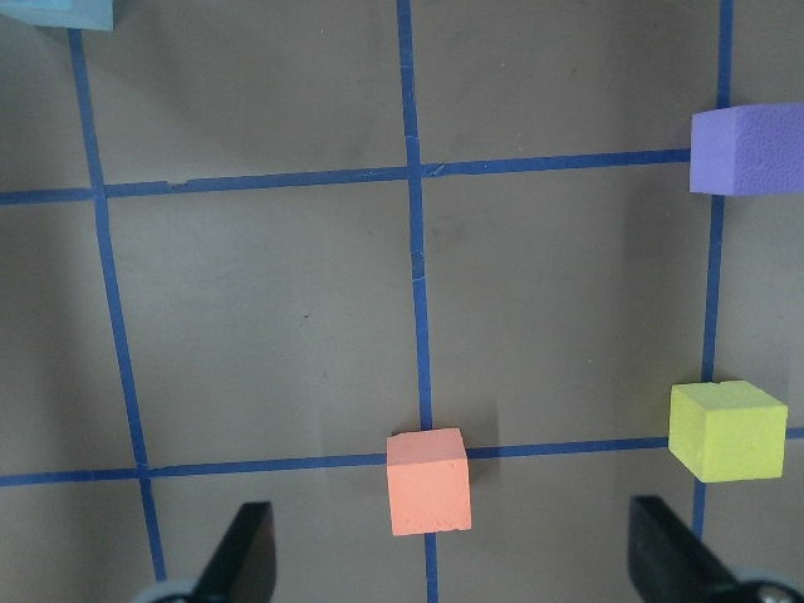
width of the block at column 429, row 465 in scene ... 5.9 cm
